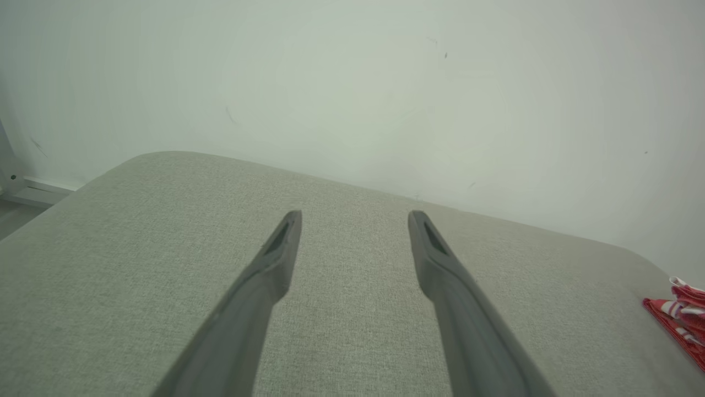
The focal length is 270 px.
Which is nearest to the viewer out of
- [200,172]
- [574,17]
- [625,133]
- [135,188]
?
[135,188]

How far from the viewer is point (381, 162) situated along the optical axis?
60.9 cm

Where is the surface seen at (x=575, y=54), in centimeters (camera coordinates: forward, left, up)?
(49.7, -43.6, 26.2)

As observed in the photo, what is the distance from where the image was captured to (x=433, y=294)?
0.255 feet

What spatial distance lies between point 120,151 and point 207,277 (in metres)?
0.557

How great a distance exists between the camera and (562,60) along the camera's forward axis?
1.655 feet

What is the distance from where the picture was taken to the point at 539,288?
1.088ft

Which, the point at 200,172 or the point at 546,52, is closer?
the point at 200,172

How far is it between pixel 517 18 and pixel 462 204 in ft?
1.302

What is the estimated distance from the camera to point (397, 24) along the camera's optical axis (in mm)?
476

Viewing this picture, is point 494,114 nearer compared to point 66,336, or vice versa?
point 66,336

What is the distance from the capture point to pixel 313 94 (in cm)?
53.8

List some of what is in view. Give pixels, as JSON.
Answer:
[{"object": "garment", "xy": [681, 315]}]

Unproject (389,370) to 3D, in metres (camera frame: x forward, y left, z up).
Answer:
(0.207, -0.031, -0.142)

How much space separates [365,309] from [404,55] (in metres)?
0.452

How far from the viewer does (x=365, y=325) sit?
0.233m

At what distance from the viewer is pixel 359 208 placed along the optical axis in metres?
0.389

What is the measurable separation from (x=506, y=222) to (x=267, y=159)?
510 millimetres
